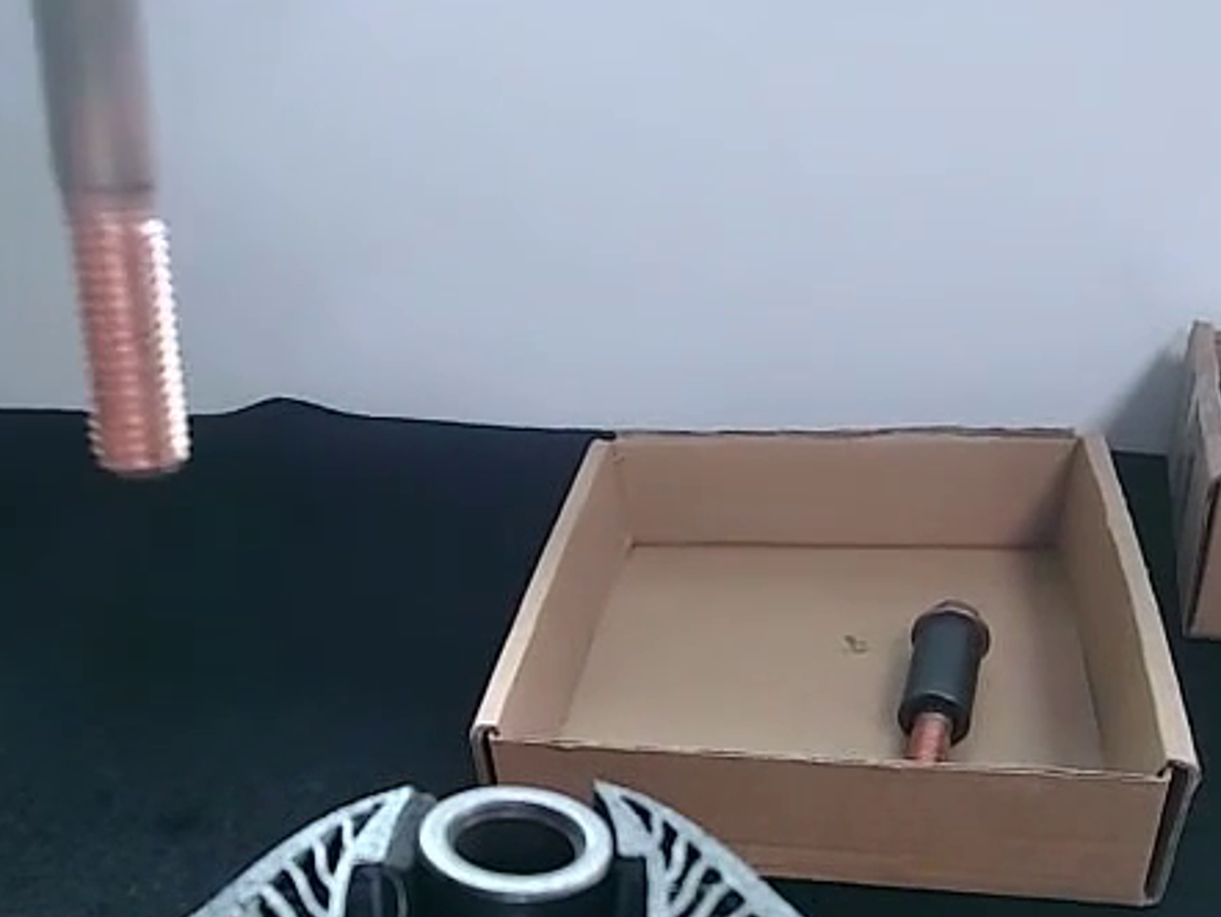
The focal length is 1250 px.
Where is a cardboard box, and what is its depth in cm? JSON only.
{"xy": [703, 658], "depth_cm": 37.1}
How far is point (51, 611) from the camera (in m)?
0.439
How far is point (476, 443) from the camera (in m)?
0.507
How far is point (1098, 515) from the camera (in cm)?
34.3
